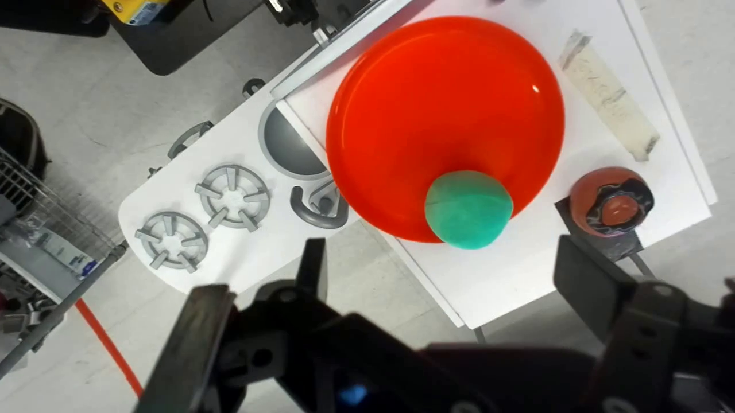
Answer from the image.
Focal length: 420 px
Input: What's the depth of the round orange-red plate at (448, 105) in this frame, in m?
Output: About 0.329m.
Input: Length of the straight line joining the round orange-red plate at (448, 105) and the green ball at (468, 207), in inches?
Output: Approximately 3.2in.
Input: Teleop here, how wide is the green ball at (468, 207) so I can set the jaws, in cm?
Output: I'd estimate 6.5cm.
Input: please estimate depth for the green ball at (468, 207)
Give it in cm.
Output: I'd estimate 31.5cm.
